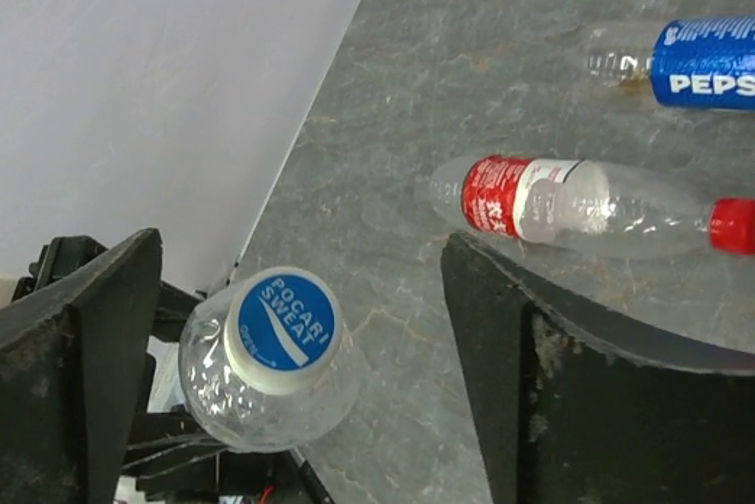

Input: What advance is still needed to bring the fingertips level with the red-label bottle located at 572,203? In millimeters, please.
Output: 142
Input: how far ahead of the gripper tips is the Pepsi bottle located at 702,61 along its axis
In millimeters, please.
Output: 183
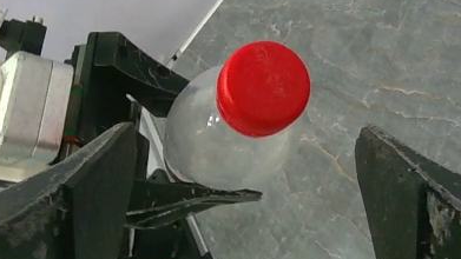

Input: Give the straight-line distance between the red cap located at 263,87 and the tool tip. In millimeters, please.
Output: 18
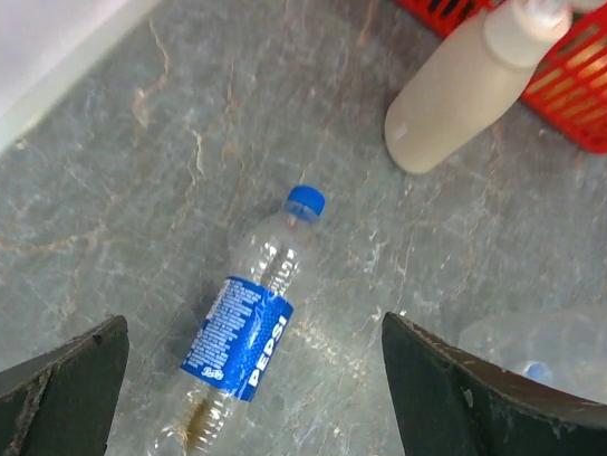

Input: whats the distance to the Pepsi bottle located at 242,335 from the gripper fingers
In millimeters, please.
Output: 157
